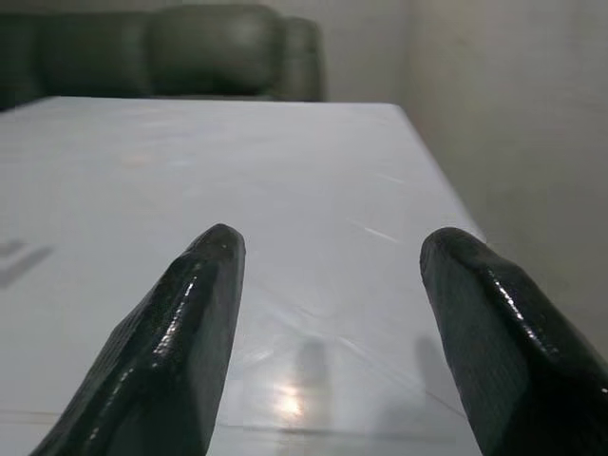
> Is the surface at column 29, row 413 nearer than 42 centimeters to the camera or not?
yes
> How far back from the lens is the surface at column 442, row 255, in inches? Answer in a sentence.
The surface at column 442, row 255 is at a depth of 3.5 inches.
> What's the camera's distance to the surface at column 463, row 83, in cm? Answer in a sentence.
In this image, the depth of the surface at column 463, row 83 is roughly 78.0 centimeters.
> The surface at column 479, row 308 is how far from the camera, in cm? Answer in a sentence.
Seen from the camera, the surface at column 479, row 308 lies at a depth of 7.0 centimeters.
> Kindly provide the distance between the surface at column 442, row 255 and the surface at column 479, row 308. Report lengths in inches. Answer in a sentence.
Between the surface at column 442, row 255 and the surface at column 479, row 308, the distance is 0.8 inches.
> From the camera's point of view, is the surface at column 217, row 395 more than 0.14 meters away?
no
